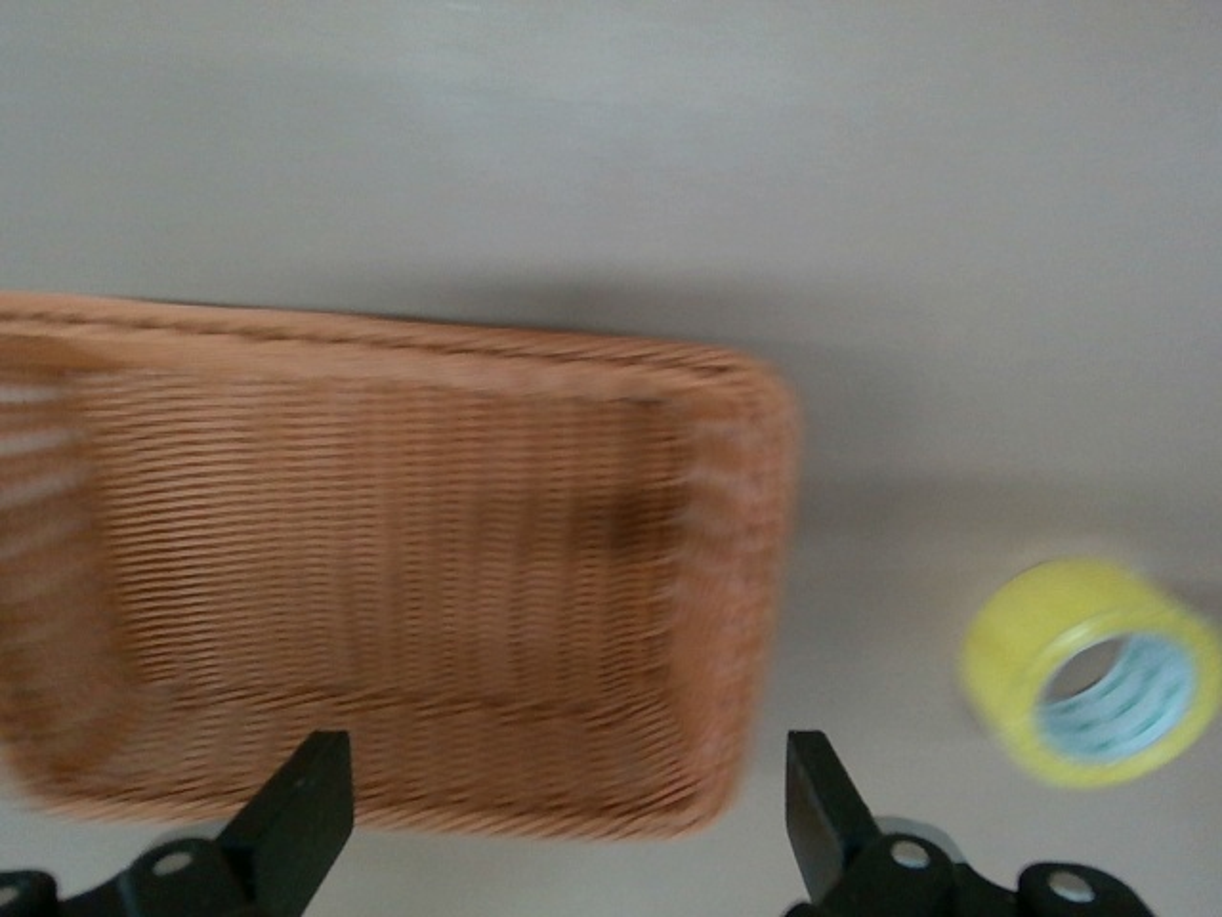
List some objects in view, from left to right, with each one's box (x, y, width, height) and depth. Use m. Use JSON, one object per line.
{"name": "brown wicker basket", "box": [0, 294, 794, 543], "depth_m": 0.371}
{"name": "yellow tape roll", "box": [960, 558, 262, 229], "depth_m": 0.379}

